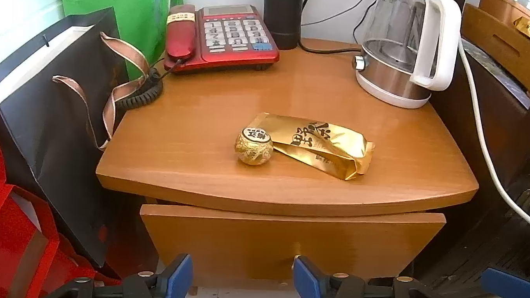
If the photo is rotated 90 degrees clockwise, which ends up farther left: the red telephone at 222,36 or the gold foil ball at 253,145?
[A] the gold foil ball
[B] the red telephone
=> [A] the gold foil ball
Pulled directly away from the camera, would the gold foil ball at 253,145 lead the way ahead of the red telephone at 222,36?
[A] no
[B] yes
=> [A] no
Should a gripper that must stay clear of the gold foil ball at 253,145 avoid moving left from the gold foil pouch at 333,148, as seen by the camera?
[A] no
[B] yes
=> [B] yes
Advising a photographer using on-camera flash on two matching objects: which risks being overexposed, the red telephone at 222,36 or the gold foil ball at 253,145?
[A] the red telephone
[B] the gold foil ball
=> [B] the gold foil ball
Numbering the items starting from the image's right edge, which gets number 1, the red telephone at 222,36 or the gold foil pouch at 333,148?
[A] the red telephone
[B] the gold foil pouch
=> [B] the gold foil pouch
Calling sorted(objects, key=lambda o: o.y) on pixel coordinates with y pointing down, which is first, the gold foil pouch at 333,148 or the red telephone at 222,36?
[A] the red telephone
[B] the gold foil pouch
=> [A] the red telephone
